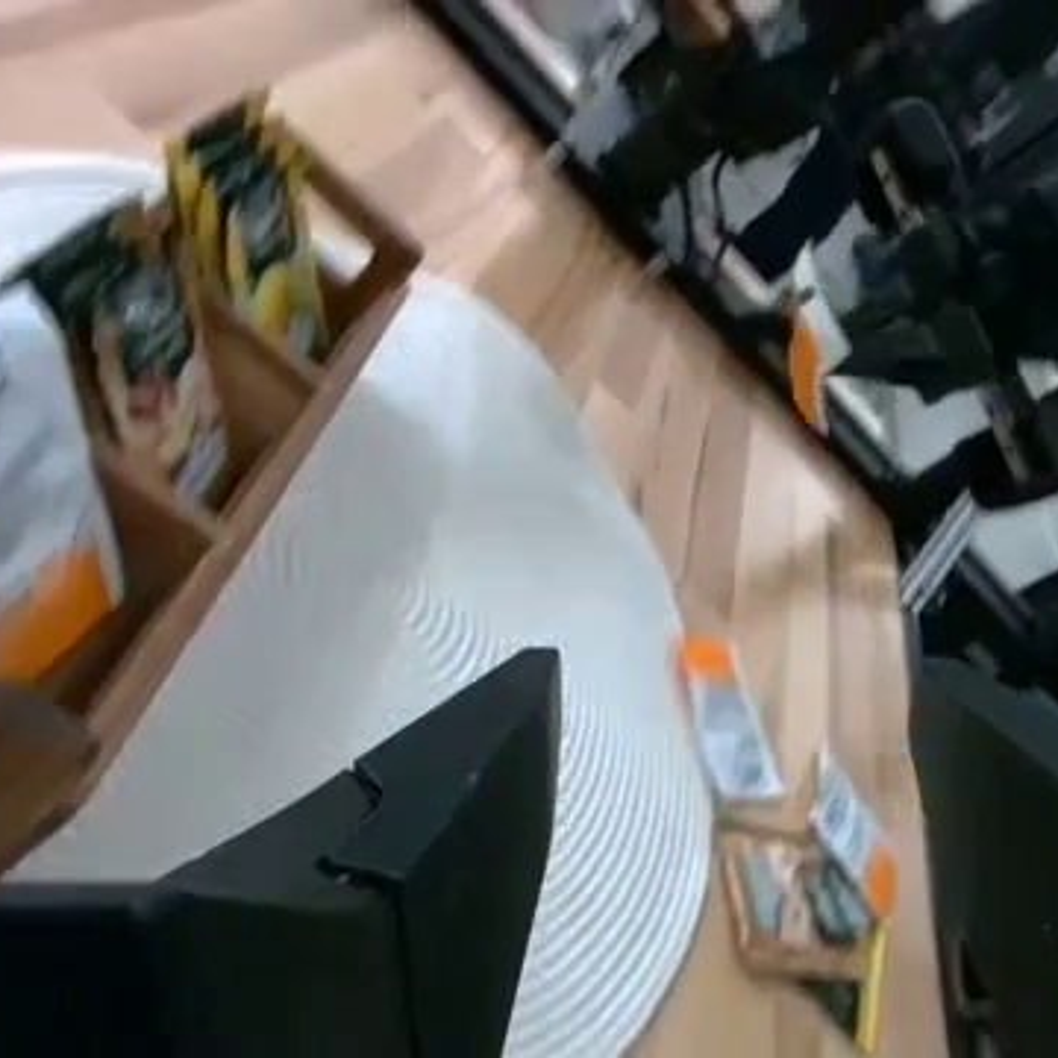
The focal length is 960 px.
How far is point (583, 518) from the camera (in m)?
0.470
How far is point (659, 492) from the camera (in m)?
0.546
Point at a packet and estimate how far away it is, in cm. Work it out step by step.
Location: (107, 277)
Opposite edges: (75, 230), (221, 468)
Size in pixels = √((221 - 75)² + (468 - 230)²) = 279 px
Actual size ≈ 7.5 cm
Depth = focal length × actual size / size in pixels = 960 × 7.5 / 279 = 25.8 cm
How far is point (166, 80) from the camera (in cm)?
40.7
